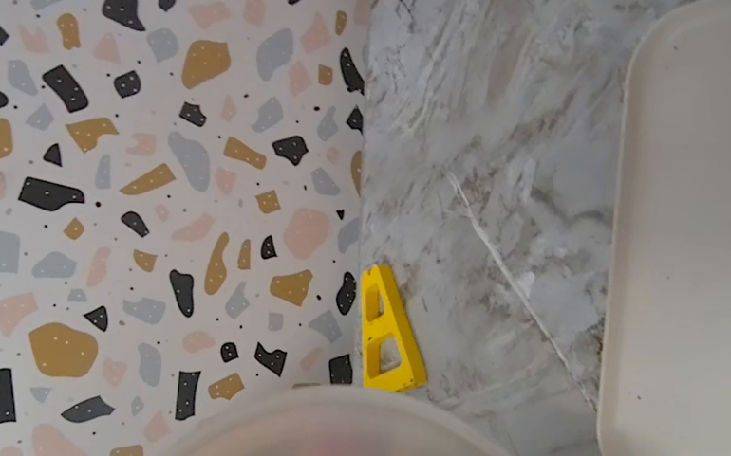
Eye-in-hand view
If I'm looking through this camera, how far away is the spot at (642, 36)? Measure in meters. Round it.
Roughly 0.42 meters from the viewpoint.
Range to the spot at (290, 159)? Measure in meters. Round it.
0.76 meters or so.
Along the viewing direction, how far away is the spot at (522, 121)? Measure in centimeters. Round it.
Approximately 51 centimeters.
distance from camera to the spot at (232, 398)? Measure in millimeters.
That's 724 millimeters.
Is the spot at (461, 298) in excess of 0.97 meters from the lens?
no
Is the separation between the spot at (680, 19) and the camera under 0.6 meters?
yes
